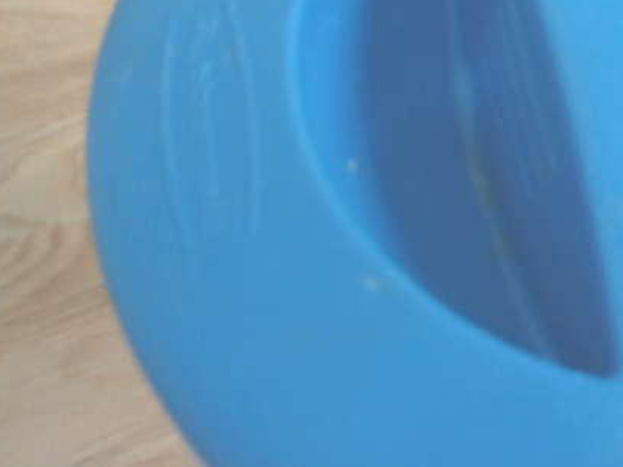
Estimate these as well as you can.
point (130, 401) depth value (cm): 33.5
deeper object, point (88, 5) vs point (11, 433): point (88, 5)
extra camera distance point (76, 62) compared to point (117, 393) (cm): 7.4
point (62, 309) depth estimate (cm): 35.1
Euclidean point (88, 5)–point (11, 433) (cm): 20.1
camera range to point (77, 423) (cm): 32.9
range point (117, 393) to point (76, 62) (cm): 15.6
